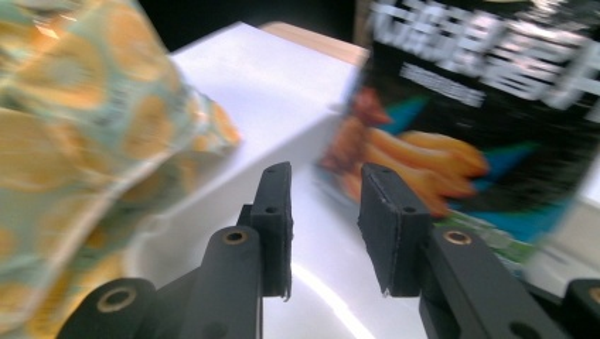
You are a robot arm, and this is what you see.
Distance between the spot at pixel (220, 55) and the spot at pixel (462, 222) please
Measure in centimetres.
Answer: About 41.5 centimetres.
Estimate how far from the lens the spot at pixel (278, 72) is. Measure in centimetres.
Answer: Somewhere near 39.3 centimetres.
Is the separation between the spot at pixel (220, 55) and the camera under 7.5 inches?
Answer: No.
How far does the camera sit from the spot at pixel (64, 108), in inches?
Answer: Maybe 6.4 inches.
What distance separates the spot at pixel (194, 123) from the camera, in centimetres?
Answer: It's about 23.6 centimetres away.
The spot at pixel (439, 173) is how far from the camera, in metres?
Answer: Close to 0.136 metres.
